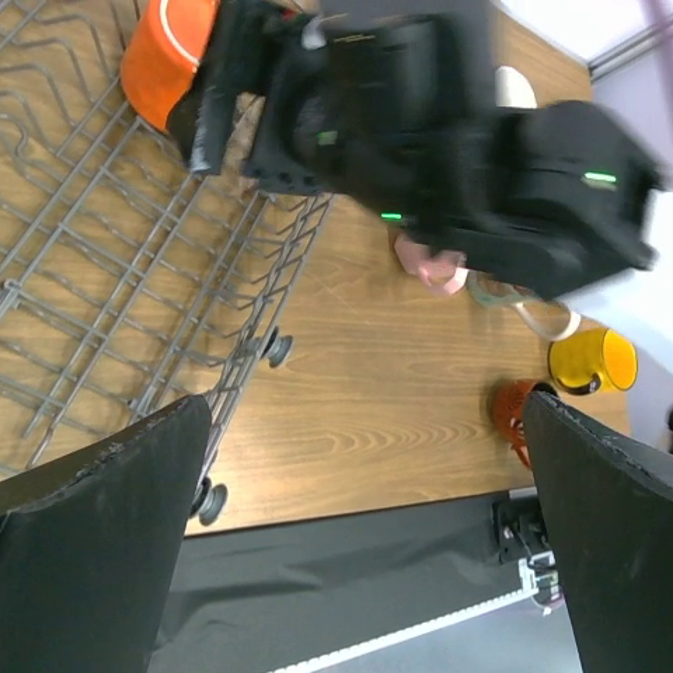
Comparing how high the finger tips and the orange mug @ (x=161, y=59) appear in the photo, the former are lower.
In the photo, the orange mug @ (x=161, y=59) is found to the left of the gripper.
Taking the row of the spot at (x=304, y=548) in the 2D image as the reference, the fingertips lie above it.
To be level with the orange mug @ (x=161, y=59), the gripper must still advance 330 millimeters.
